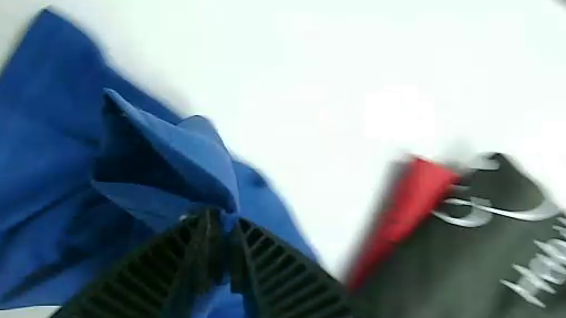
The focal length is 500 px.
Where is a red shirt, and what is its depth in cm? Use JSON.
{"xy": [407, 211], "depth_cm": 29.7}
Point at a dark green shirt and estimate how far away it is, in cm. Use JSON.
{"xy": [490, 289], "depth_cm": 27.4}
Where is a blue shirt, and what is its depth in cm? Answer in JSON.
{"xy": [31, 167], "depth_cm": 27.2}
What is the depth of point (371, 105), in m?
0.319
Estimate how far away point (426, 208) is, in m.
0.297
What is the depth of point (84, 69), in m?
0.287
